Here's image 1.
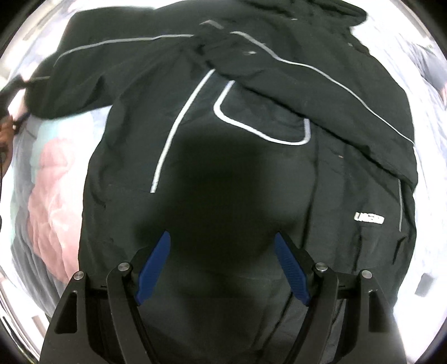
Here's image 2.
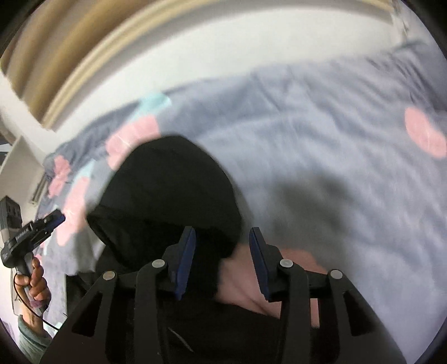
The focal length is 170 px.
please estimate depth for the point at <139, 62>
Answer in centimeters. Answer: The depth is 34.3 centimeters.
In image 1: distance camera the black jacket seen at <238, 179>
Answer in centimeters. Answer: 16.1 centimeters or so.
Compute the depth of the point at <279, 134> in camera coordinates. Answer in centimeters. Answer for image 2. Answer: The depth is 25.4 centimeters.
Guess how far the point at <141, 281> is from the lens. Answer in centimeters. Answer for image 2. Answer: I'd say 6.2 centimeters.
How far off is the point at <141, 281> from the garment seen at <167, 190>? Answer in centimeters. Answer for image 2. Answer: The distance is about 16.4 centimeters.
